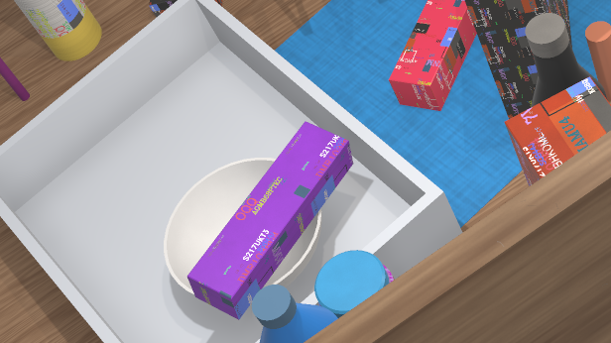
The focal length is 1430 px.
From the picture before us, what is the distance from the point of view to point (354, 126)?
50.78 inches

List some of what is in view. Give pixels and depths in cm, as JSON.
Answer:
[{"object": "cylinder", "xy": [606, 59], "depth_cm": 125.8}]

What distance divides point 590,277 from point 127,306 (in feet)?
2.513

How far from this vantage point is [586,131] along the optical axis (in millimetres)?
1051

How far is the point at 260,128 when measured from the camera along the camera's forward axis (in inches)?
56.10

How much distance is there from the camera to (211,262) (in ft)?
3.986

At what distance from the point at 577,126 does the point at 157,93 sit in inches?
22.51

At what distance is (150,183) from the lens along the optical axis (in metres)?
1.432

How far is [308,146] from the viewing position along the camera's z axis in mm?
1270

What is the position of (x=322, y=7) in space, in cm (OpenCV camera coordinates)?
(1.8, -17.1, 149.7)

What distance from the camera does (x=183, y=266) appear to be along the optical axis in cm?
131.4

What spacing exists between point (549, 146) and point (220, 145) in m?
0.459

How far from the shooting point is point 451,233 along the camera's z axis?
125.5 centimetres

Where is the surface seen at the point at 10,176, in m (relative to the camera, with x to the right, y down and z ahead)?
(-0.297, 0.006, 1.444)
